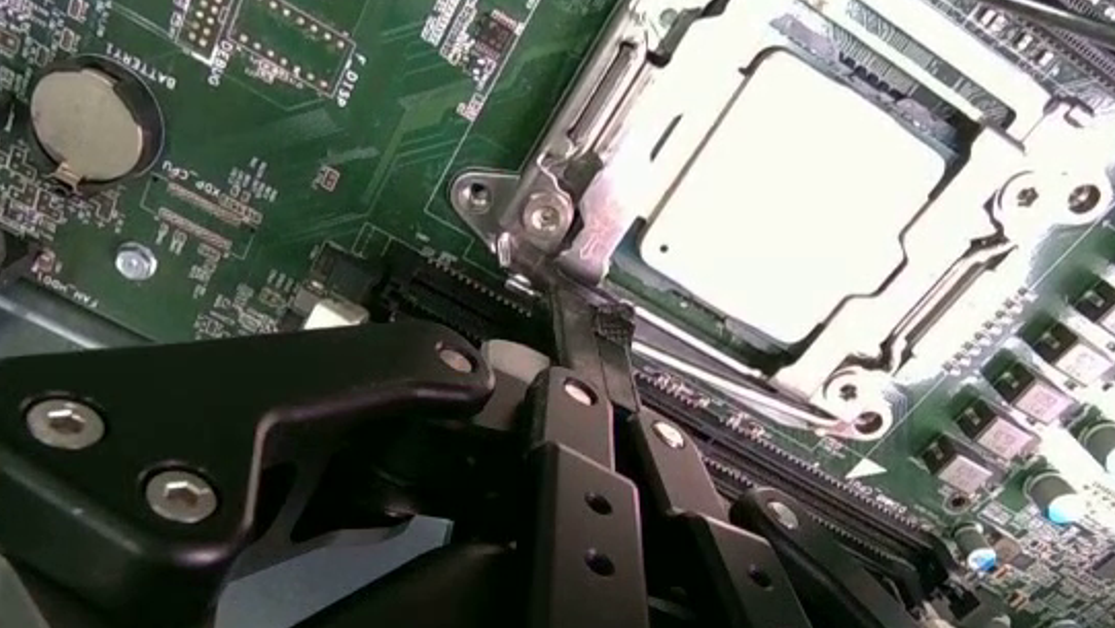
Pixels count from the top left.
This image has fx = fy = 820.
<question>Set the gripper width for the round coin battery located at (95, 120): how wide is it, in inches? Answer in JSON.</question>
<answer>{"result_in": 0.9}</answer>
<question>Which one is less deep in the scene, the thin metal lever located at (716, 369) or the silver cover located at (980, 204)? Answer in JSON.</question>
<answer>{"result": "silver cover"}</answer>
<question>how far away is the green board located at (354, 124) from the silver cover located at (980, 204)
Report lengths in inches. Answer in JSON.</question>
<answer>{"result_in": 4.4}</answer>
